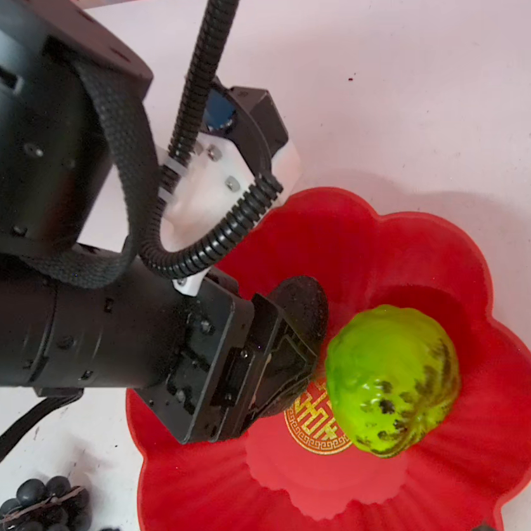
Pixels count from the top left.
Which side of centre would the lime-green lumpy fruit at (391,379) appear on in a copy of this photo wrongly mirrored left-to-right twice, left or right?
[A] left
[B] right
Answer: B
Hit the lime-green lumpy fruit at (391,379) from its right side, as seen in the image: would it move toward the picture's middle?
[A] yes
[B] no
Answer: A
